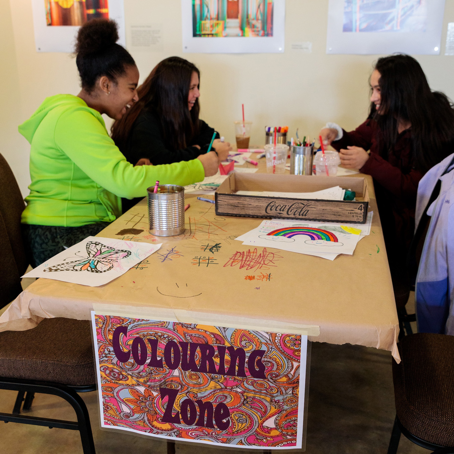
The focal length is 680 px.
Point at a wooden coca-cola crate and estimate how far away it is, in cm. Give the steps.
Location: (291, 204)
Endpoints: (215, 194), (367, 201)
Apparent size = √((367 − 215)² + (201 − 194)²) = 152 px
Physical size ≈ 43.8 cm
Depth = focal length × physical size ÷ apparent size = 680 × 43.8 ÷ 152 = 195.9 cm
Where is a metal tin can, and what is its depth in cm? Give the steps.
Location: (166, 210)
Endpoints: (166, 184), (166, 236)
Apparent size = 236 − 184 = 52 px
Physical size ≈ 13.7 cm
Depth = focal length × physical size ÷ apparent size = 680 × 13.7 ÷ 52 = 179.2 cm
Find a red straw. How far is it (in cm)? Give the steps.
Location: (274, 150)
Endpoints: (273, 173), (275, 126)
Apparent size = √((275 − 273)² + (173 − 126)²) = 47 px
Physical size ≈ 17.5 cm
Depth = focal length × physical size ÷ apparent size = 680 × 17.5 ÷ 47 = 253.2 cm
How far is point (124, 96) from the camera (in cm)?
225.6
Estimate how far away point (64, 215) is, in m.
2.137
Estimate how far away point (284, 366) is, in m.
1.502
